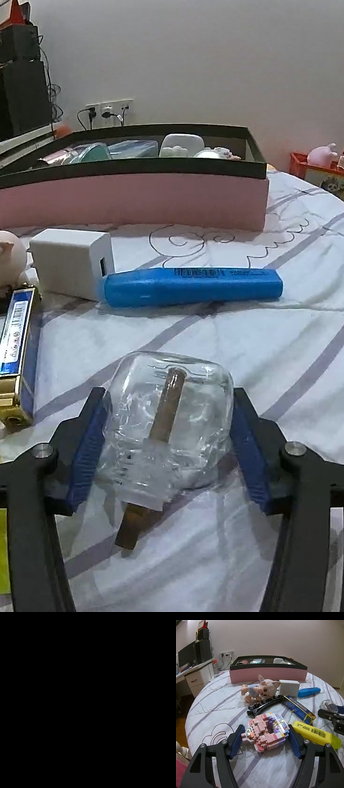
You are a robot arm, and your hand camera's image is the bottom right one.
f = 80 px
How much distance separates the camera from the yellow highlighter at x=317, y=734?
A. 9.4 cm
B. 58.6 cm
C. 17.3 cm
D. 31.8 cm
A. 9.4 cm
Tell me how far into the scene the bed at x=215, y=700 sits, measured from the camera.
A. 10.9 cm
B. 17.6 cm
B. 17.6 cm
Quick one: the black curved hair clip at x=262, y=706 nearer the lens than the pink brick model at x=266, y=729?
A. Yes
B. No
B. No
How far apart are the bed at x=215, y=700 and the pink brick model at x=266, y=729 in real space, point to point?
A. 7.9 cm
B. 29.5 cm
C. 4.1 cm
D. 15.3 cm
D. 15.3 cm
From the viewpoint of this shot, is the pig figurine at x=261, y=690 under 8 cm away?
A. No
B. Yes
A. No
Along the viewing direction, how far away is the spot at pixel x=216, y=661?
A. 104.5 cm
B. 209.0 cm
A. 104.5 cm
